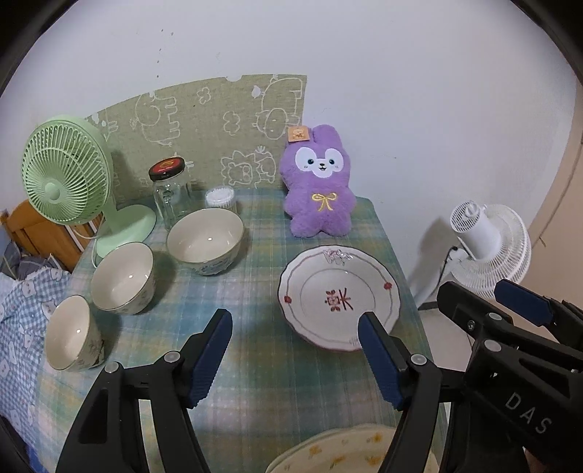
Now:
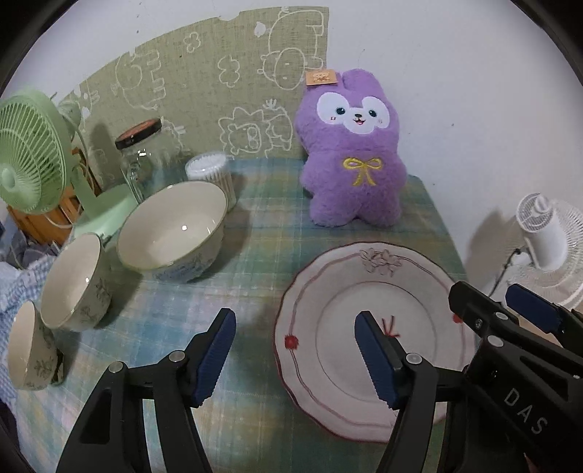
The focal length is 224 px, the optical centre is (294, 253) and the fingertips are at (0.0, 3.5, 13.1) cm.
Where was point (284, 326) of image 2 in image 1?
[283, 292]
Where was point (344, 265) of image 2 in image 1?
[314, 259]
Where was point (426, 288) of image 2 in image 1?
[366, 271]
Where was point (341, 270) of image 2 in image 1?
[313, 262]
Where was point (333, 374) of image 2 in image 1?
[313, 318]
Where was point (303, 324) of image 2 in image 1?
[293, 290]
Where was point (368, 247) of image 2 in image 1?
[328, 248]
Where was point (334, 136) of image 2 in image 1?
[306, 179]
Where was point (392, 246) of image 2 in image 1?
[344, 247]
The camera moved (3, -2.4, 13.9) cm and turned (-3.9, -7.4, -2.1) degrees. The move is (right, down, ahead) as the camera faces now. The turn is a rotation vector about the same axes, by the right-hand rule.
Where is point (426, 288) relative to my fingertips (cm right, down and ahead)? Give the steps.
Same point in image 1: (366, 271)
Lens distortion: too large to triangulate
Depth ≈ 18.5 cm
Right of the camera ≈ 12.6 cm
Down from the camera ≈ 3.3 cm
Offset = (right, down, depth) - fingertips = (12.6, 3.3, 18.5) - (0.0, 3.5, 13.1) = (12.6, -0.2, 5.4) cm
Between the fingers? no
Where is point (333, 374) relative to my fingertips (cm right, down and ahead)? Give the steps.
Same point in image 1: (313, 318)
Lens distortion: too large to triangulate
Depth ≈ 15.6 cm
Right of the camera ≈ 3.1 cm
Down from the camera ≈ 9.5 cm
Offset = (right, down, depth) - fingertips = (3.1, 9.5, 15.6) - (0.0, 3.5, 13.1) = (3.1, 6.0, 2.5) cm
Between the fingers? no
